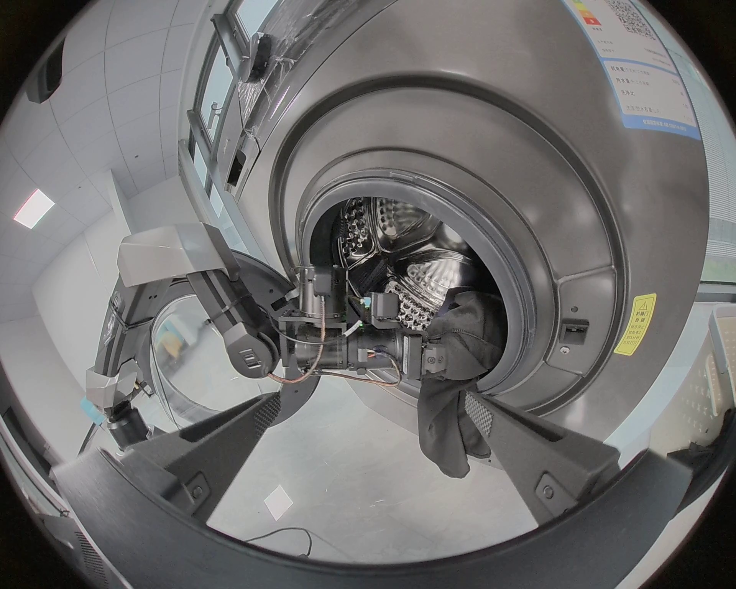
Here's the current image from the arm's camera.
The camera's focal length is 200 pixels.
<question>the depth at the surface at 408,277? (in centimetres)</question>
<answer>approximately 59cm</answer>
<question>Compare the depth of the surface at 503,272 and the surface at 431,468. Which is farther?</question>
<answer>the surface at 431,468</answer>
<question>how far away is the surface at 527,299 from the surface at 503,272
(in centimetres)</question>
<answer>approximately 3cm</answer>
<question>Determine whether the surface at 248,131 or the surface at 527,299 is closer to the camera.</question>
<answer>the surface at 527,299</answer>
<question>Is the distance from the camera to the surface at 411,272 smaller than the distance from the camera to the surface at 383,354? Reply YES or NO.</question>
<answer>NO</answer>
